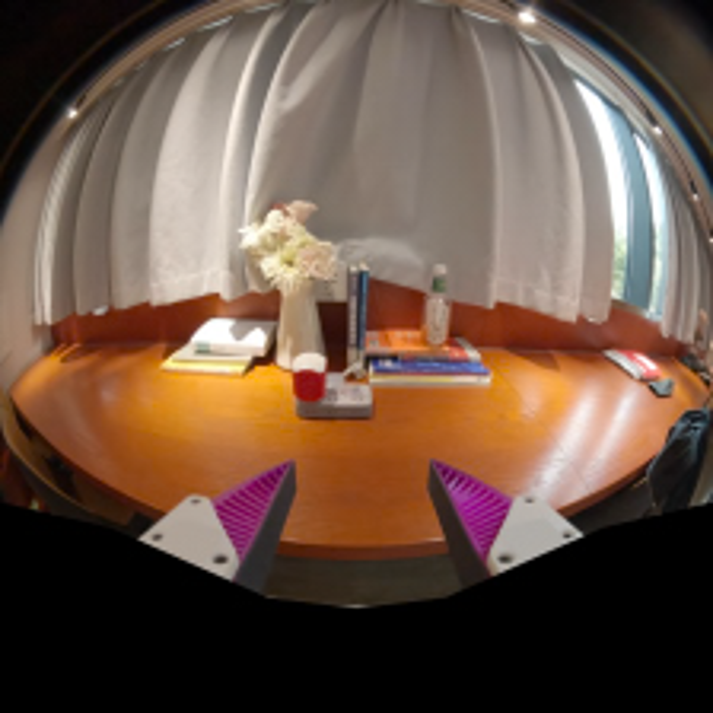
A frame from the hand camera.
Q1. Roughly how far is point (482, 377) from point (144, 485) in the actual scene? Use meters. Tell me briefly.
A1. Around 0.743 meters, point to point.

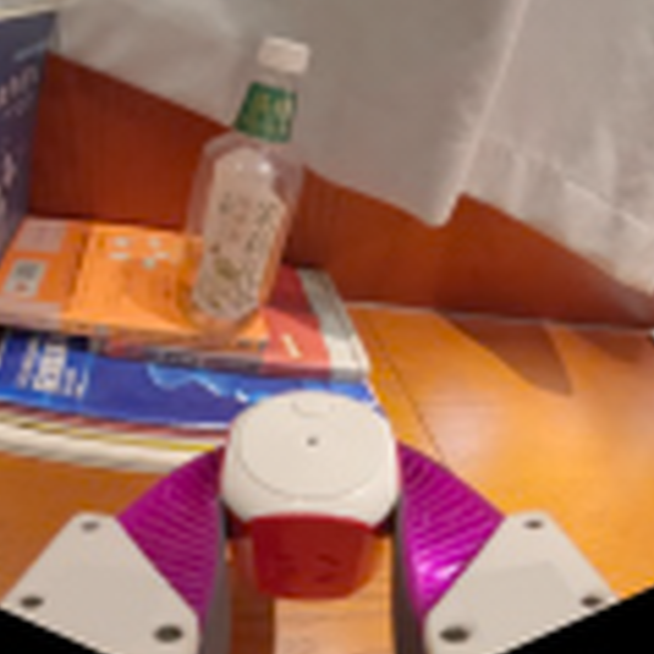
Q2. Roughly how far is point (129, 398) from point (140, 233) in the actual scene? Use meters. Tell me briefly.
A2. Around 0.183 meters, point to point.

